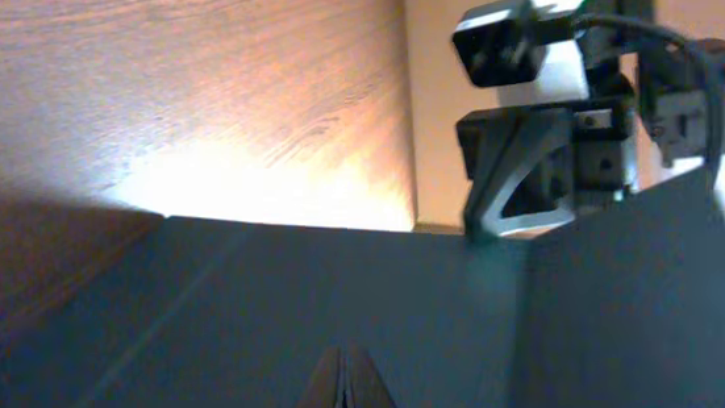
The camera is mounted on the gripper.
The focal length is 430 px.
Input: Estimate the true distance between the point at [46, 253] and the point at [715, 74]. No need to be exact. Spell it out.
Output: Four hundred fourteen millimetres.
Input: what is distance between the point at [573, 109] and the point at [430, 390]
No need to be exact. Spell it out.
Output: One hundred eighty millimetres.
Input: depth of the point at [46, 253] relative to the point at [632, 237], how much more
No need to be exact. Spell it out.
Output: Sixty-three millimetres.
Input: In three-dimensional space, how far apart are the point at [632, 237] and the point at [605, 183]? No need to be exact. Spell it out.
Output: Seventy-four millimetres.
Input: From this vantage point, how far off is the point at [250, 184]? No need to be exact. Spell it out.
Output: Four hundred twenty-eight millimetres.
